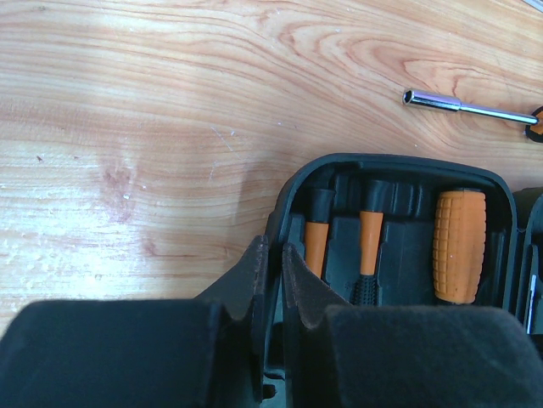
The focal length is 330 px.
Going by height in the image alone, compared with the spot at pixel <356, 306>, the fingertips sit higher.
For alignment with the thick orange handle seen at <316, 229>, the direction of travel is right.
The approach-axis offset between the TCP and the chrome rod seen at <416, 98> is 0.091 metres.
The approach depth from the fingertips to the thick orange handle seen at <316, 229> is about 0.009 metres.
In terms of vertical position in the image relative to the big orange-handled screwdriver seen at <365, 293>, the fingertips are further up.
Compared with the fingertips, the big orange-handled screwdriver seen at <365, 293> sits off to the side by 0.045 metres right.
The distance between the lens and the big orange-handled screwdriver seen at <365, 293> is 0.165 metres.
